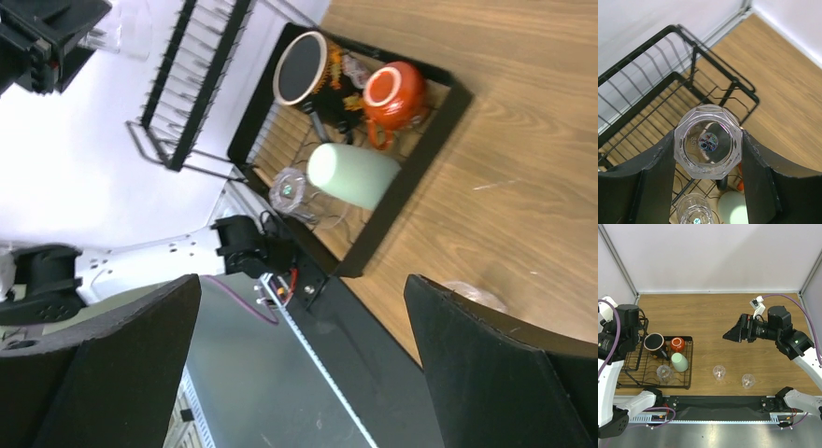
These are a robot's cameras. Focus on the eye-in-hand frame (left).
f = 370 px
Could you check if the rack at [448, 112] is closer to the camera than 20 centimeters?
No.
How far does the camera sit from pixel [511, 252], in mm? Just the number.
391
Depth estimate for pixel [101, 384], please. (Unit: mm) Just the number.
79
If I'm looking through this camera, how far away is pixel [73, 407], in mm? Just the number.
70
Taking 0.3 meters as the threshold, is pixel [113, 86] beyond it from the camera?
Yes.
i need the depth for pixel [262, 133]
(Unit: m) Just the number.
0.769
